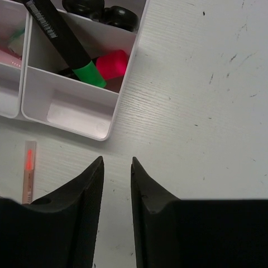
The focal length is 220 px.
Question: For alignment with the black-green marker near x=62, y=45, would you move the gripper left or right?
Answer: Left

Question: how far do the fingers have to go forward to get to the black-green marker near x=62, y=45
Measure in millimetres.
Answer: About 108 mm

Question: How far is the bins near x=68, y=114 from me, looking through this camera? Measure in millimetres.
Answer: About 294 mm

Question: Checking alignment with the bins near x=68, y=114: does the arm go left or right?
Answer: Left

